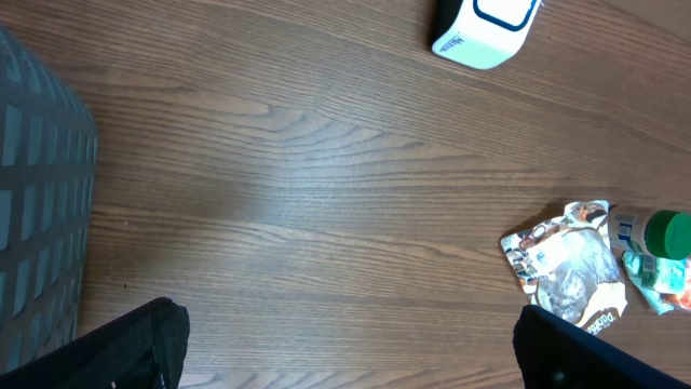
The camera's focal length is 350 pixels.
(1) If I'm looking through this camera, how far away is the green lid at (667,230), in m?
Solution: About 0.453 metres from the camera.
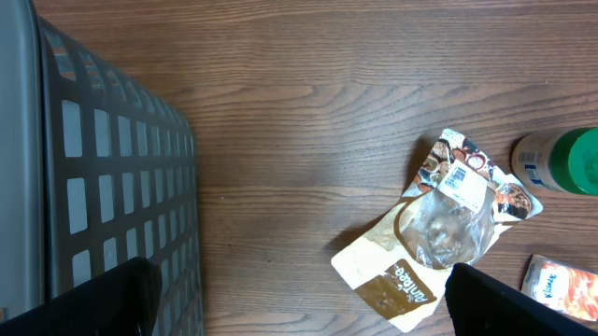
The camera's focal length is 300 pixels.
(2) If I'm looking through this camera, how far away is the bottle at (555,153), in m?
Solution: About 0.292 metres from the camera.
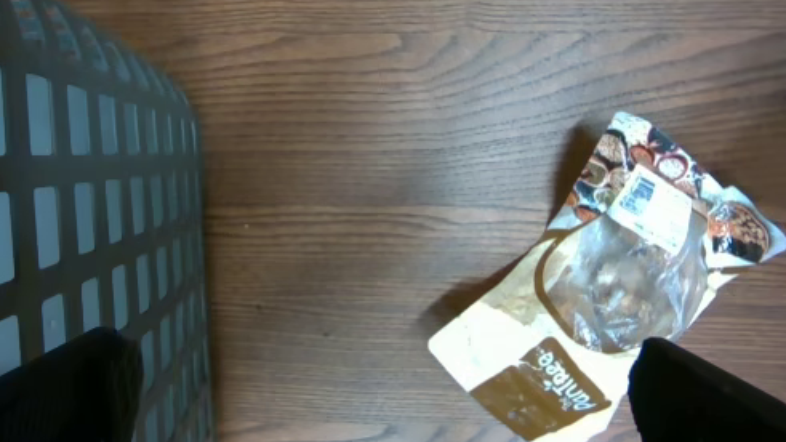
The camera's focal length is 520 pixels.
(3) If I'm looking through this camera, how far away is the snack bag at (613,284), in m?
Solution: About 0.336 metres from the camera.
